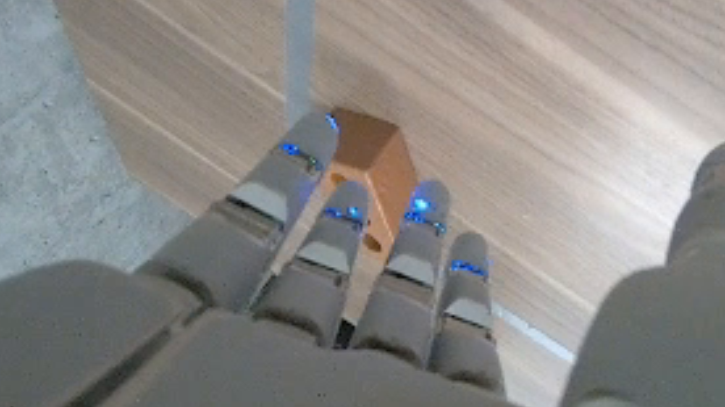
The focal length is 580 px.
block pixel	x=363, y=148
